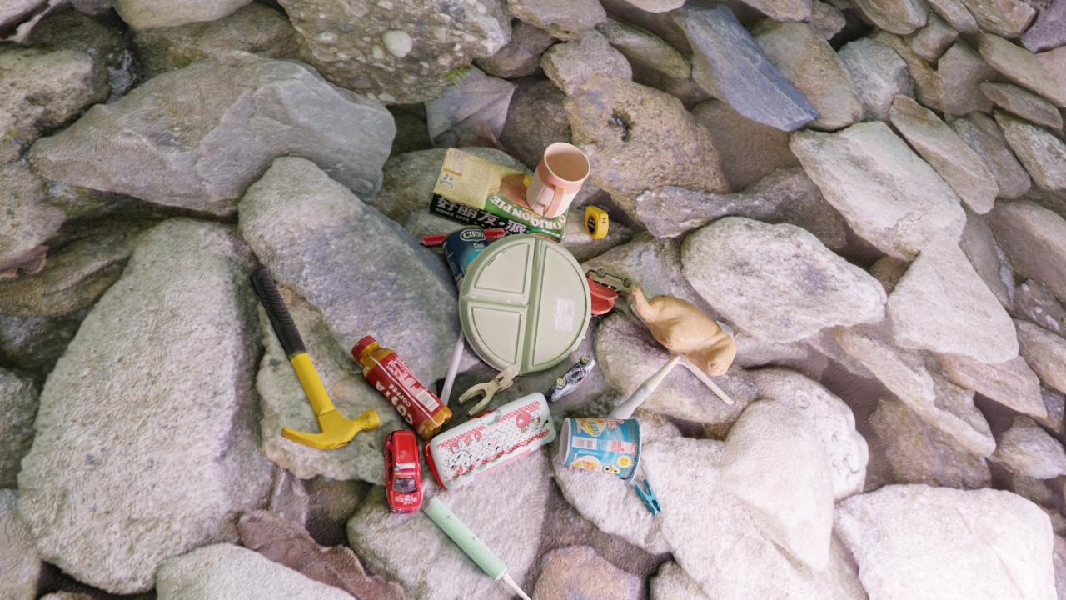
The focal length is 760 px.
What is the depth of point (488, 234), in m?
1.304
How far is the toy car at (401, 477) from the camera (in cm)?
107.6
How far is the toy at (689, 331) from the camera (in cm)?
131.3
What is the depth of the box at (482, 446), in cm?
112.9
